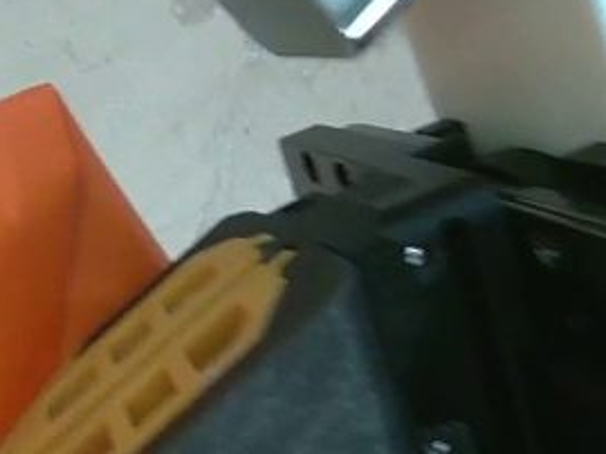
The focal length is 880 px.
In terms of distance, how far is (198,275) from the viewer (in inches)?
5.31

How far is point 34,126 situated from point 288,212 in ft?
0.147

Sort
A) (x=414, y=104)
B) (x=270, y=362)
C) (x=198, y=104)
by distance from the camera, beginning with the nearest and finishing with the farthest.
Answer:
(x=270, y=362)
(x=198, y=104)
(x=414, y=104)

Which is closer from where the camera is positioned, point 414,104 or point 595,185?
point 595,185

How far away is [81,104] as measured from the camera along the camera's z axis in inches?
14.16

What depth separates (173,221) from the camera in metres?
0.397

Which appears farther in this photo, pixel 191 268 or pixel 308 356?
pixel 191 268

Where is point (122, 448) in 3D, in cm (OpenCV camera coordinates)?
(-2.2, 2.7, 10.5)

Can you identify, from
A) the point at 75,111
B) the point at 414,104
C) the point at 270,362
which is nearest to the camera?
the point at 270,362

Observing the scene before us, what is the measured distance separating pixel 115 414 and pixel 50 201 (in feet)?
0.137

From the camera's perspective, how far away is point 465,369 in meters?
0.116

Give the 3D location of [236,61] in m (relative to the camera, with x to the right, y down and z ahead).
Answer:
(-0.035, -0.086, 0.457)

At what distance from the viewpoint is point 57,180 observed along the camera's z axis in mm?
141

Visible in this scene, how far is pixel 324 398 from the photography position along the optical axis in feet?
0.339

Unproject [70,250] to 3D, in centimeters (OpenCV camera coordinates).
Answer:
(-3.9, 0.4, 14.3)

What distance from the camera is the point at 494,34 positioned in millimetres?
126

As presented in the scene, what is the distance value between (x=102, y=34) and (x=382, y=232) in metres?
0.297

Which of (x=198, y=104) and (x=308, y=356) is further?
(x=198, y=104)

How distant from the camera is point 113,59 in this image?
0.380 meters

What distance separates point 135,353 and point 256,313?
2.3 cm

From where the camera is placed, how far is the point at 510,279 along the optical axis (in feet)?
0.370
